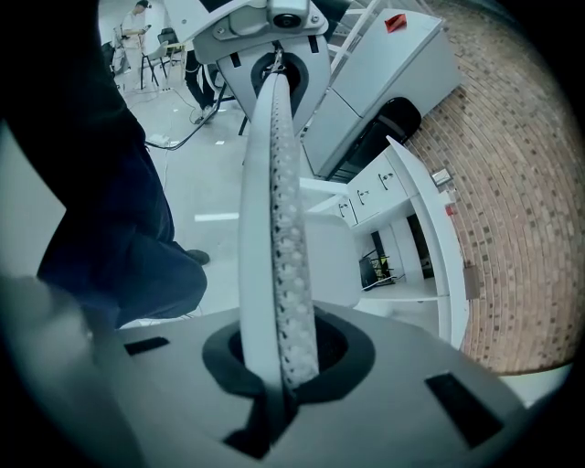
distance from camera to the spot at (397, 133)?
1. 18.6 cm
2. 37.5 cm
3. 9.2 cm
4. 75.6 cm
4
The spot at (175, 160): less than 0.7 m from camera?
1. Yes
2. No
2
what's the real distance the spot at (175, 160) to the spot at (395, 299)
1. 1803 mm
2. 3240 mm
1
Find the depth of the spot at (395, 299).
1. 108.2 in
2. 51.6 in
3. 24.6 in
3
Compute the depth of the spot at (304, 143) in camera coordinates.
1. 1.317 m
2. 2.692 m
1
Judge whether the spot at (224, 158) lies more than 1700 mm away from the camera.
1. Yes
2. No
2
